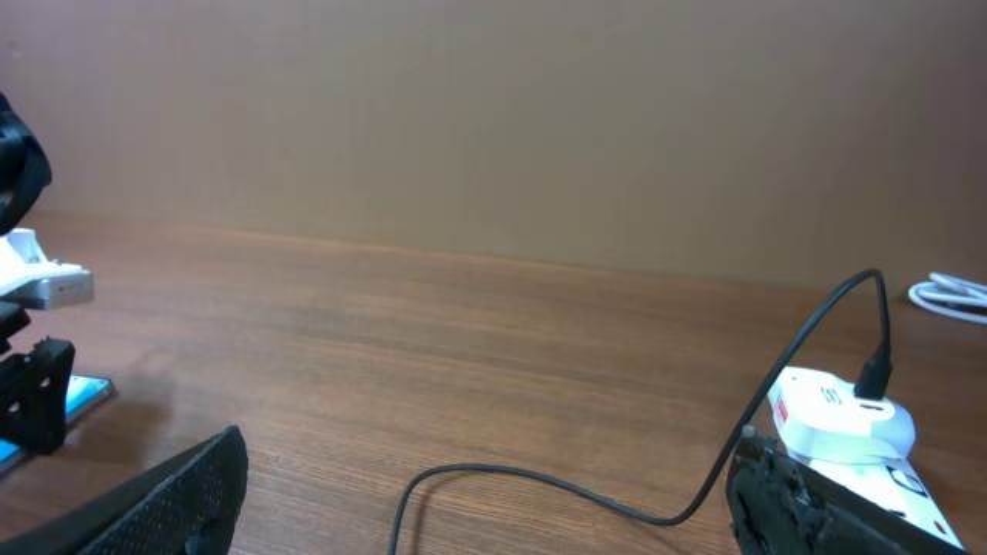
Viewed from the camera, which direction does the phone at (85, 392) move if it trades places with the socket at (841, 420): left or right?
Answer:
right
If you walked around to the far side and faced the camera, would the phone at (85, 392) be on your right or left relative to the socket at (841, 420)?
Answer:
right
